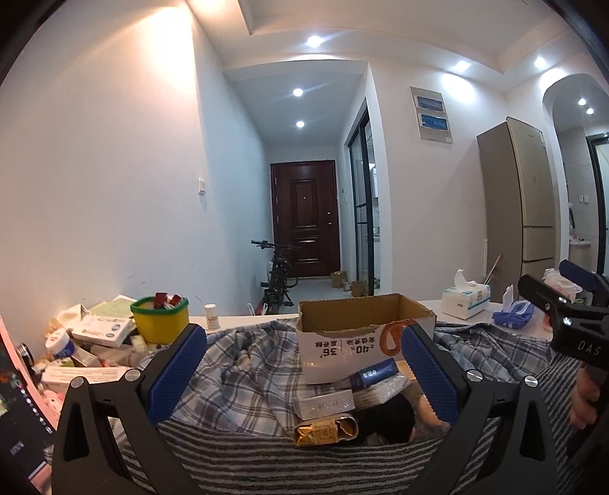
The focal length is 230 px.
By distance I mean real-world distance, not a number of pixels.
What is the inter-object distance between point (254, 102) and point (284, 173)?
1925mm

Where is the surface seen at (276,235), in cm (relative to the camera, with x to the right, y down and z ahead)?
(-51.0, -39.8, 426.2)

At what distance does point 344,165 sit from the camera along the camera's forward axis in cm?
338.5

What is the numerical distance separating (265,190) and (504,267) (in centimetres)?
336.2

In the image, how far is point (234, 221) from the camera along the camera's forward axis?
2037 millimetres

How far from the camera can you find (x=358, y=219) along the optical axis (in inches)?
120.84

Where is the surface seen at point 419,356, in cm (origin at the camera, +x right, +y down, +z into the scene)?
(4.9, 4.2, 8.5)

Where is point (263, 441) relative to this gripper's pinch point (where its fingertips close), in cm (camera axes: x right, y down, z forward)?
(-3.7, 13.4, 3.3)

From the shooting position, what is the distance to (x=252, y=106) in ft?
7.568

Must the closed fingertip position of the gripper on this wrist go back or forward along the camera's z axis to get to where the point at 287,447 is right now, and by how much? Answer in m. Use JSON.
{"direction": "forward", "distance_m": 0.027}

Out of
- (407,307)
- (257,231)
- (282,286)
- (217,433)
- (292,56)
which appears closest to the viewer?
(217,433)

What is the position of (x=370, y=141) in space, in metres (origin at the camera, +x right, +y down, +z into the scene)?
(0.743, -1.295, 2.329)

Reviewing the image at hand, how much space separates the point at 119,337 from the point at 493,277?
2227 mm

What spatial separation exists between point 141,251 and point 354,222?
2.885 m

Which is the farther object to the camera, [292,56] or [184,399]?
[292,56]

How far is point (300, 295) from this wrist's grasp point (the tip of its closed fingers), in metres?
3.239

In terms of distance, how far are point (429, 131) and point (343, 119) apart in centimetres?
166.2

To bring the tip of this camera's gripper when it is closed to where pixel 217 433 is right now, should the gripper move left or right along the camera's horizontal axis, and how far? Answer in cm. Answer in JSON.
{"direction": "left", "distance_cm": 8.7}

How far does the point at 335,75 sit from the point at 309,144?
2232 mm

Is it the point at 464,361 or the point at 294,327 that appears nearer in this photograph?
the point at 464,361

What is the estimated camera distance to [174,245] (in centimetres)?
103.5

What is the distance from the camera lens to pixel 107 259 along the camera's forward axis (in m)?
0.571

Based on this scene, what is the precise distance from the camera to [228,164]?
185.2 centimetres

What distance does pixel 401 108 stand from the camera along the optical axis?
1454 mm

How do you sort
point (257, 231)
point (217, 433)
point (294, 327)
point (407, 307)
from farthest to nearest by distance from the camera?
point (257, 231), point (294, 327), point (407, 307), point (217, 433)

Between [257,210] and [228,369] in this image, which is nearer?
[228,369]

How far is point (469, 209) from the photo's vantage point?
1539mm
